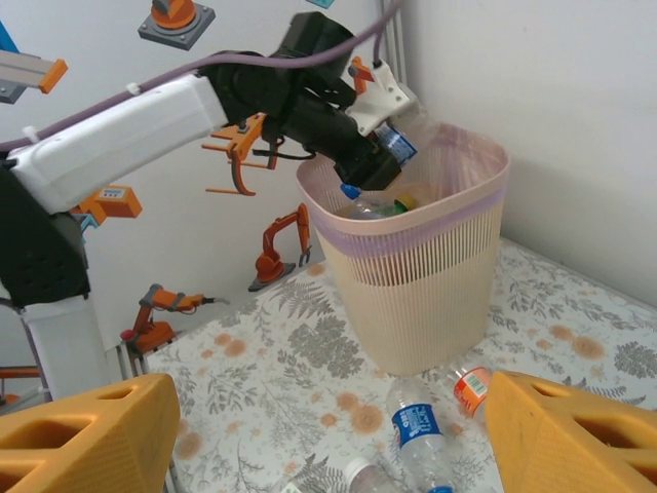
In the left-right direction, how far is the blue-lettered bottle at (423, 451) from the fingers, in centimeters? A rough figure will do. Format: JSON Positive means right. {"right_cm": 11}
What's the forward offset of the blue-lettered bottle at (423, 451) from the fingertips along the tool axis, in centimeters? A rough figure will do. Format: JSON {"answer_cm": 25}
